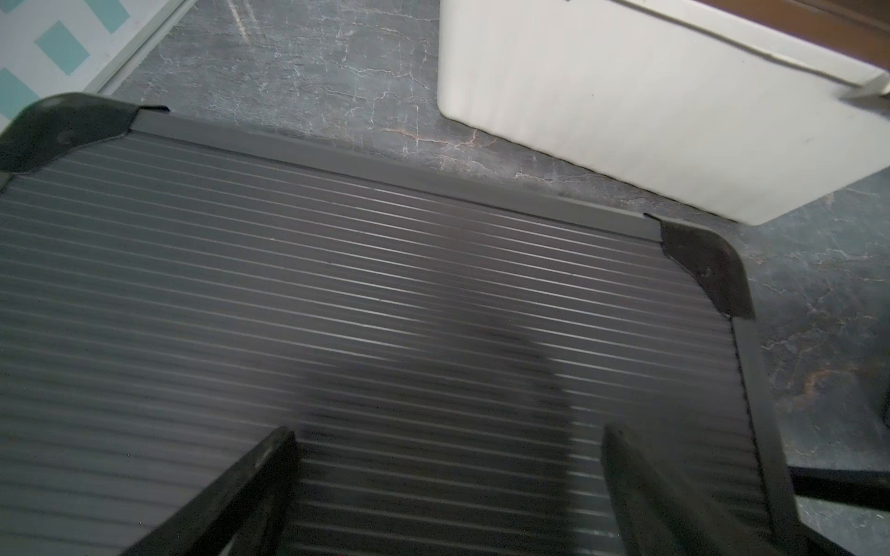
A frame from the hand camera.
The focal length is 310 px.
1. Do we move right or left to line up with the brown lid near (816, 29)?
right
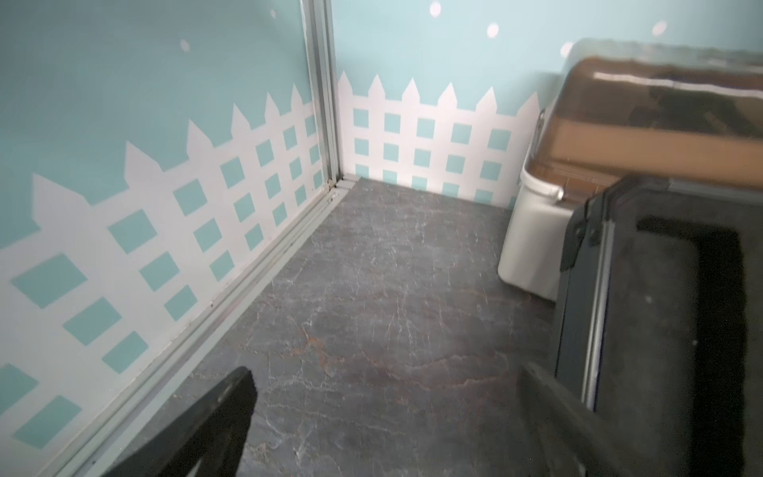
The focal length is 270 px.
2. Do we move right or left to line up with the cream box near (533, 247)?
right
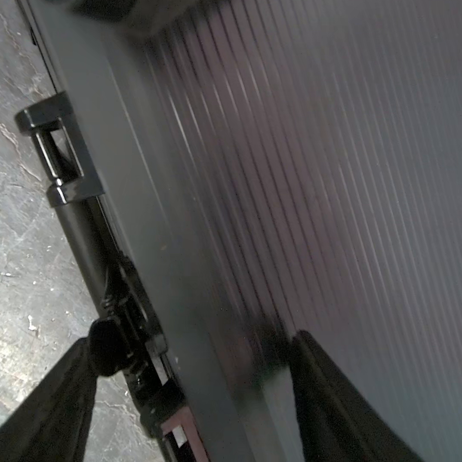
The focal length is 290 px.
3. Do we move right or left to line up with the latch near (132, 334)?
left
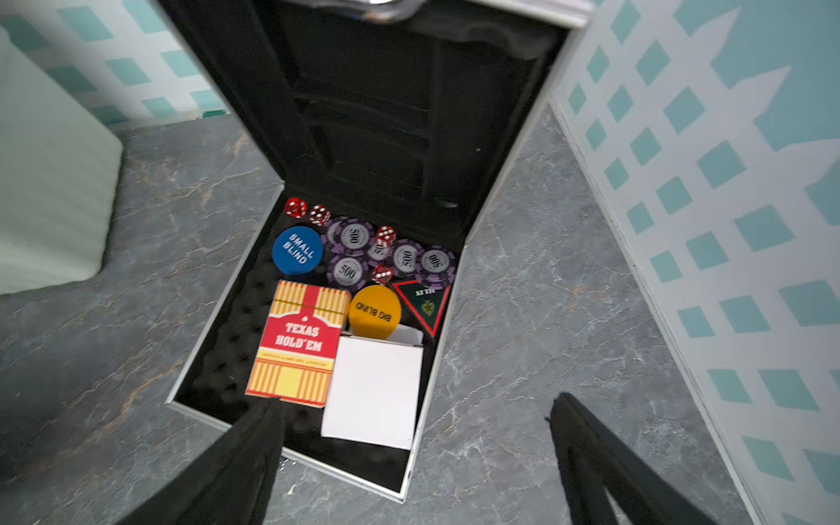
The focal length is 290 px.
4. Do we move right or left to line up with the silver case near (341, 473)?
left
